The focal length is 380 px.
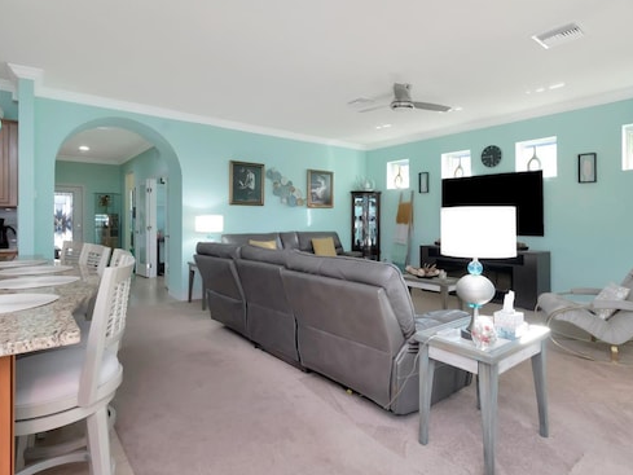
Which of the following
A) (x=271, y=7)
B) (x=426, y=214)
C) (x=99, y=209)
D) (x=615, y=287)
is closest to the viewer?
(x=271, y=7)

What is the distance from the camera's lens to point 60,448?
198 centimetres

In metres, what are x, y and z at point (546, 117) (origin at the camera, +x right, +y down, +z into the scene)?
(3.15, -1.64, 4.91)

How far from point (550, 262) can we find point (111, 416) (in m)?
5.08

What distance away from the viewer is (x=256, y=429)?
2216 millimetres

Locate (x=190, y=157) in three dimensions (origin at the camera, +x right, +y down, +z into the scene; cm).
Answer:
(-182, -119, 571)

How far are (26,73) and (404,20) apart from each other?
3.88m

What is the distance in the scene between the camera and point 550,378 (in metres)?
2.73

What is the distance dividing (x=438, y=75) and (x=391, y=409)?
331 centimetres

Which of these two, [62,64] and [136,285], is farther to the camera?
[136,285]

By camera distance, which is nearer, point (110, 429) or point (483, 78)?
point (110, 429)

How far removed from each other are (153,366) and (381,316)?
2.04m

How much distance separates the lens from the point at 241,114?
565cm

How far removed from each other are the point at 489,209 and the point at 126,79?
163 inches

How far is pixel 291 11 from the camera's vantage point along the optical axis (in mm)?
2793

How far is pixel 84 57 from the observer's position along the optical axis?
3770mm

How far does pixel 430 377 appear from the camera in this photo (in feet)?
6.55

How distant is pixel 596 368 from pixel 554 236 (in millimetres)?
2481

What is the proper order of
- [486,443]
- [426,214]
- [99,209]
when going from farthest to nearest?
[99,209], [426,214], [486,443]

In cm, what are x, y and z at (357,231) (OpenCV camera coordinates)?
(85, -14, 757)

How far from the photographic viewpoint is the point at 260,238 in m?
6.17

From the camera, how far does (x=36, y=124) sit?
4.62 meters

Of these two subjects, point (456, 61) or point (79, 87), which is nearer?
point (456, 61)
